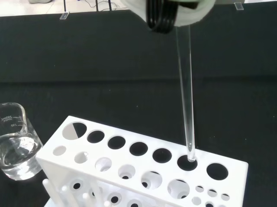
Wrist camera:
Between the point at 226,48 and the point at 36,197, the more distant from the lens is the point at 226,48.
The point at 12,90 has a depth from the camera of 547 millimetres.
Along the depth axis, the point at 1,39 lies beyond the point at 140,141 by 390 millimetres.
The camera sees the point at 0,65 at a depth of 615 millimetres.
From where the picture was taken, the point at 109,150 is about 308 millimetres away.
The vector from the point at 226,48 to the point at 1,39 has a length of 572 millimetres.
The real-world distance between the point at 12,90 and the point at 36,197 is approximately 267 millimetres.
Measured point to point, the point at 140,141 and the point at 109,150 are 39 millimetres apart.
